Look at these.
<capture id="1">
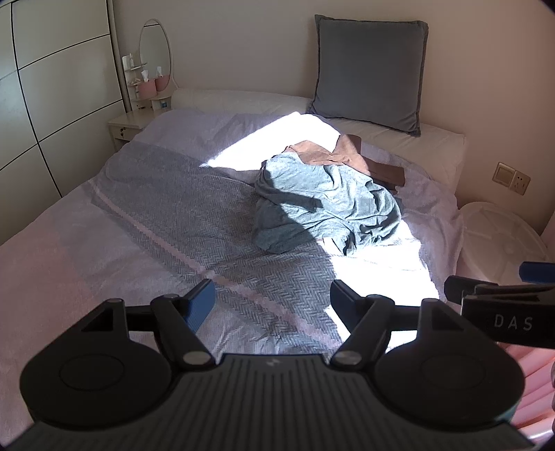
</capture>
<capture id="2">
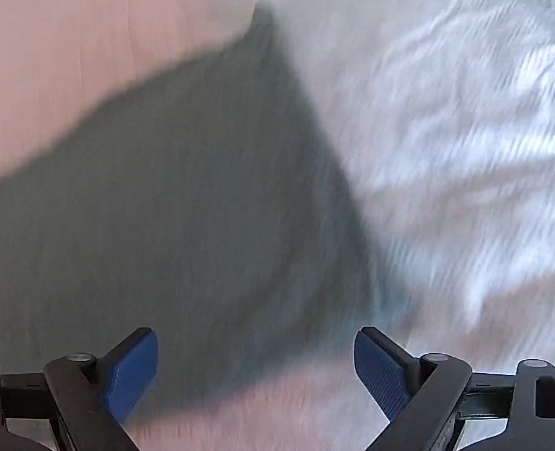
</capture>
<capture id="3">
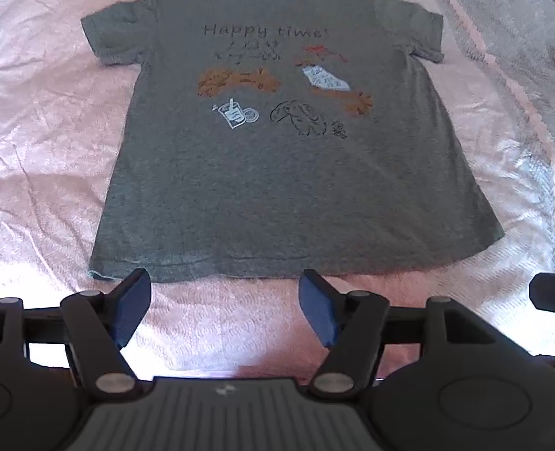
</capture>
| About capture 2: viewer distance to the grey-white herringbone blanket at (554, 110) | 17 centimetres. |
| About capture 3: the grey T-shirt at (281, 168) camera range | 44 centimetres. |
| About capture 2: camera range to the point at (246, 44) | 29 centimetres. |
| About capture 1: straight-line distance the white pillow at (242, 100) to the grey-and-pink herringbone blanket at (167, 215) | 58 centimetres. |
